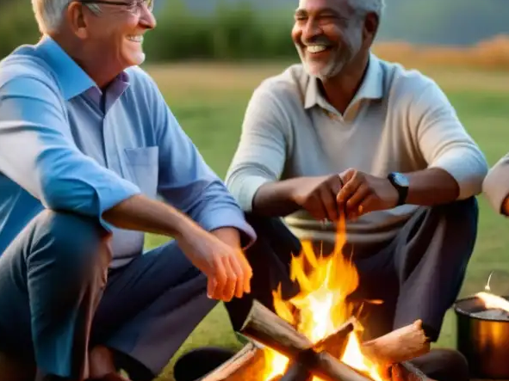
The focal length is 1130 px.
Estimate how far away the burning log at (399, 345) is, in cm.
337.3
